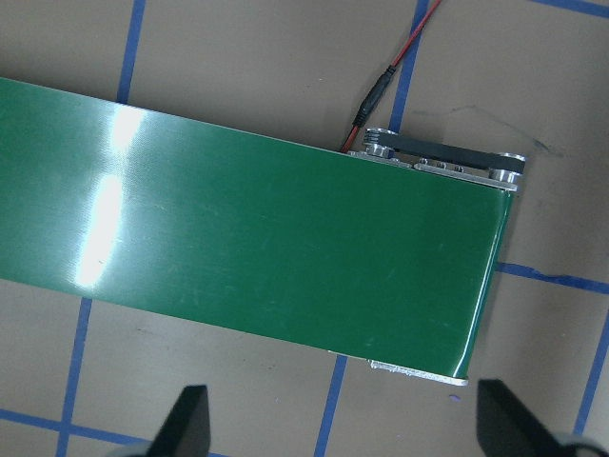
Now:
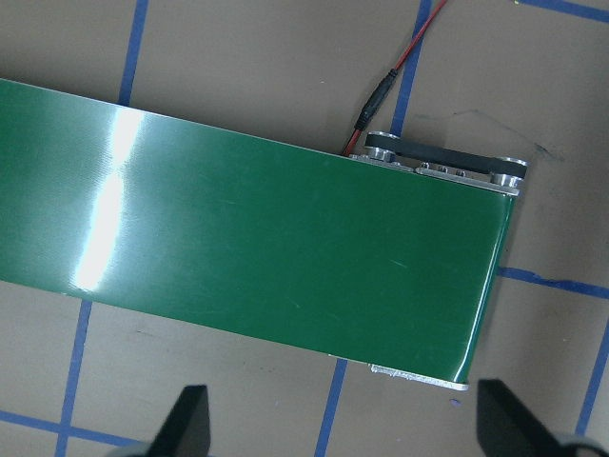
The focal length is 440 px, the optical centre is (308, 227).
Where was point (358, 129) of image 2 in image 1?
[356, 126]
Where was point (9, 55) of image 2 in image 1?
[6, 54]
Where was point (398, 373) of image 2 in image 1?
[397, 369]
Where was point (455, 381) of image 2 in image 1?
[454, 376]
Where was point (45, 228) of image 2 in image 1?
[44, 226]
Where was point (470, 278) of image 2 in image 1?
[469, 274]
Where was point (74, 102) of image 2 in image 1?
[73, 100]
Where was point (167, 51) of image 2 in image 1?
[165, 49]
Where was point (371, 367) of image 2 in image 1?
[371, 363]
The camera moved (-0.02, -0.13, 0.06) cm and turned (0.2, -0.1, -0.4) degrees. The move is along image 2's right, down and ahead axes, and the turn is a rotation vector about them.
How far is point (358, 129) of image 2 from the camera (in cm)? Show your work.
In image 1: (356, 126)
Lens distortion: small
With the camera's turn undone = (356, 126) rotated by (-0.2, 0.1, 0.4) degrees = (357, 128)
Disparity in x = 357 - 358 = -1 px, too small to triangulate
Depth ≈ 38.7 cm
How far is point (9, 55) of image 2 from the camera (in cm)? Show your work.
In image 1: (6, 54)
Lens distortion: small
With the camera's turn undone = (6, 54) rotated by (-0.2, 0.1, 0.4) degrees = (9, 54)
Disparity in y = 54 - 55 = -1 px, too small to triangulate
Depth ≈ 38.5 cm
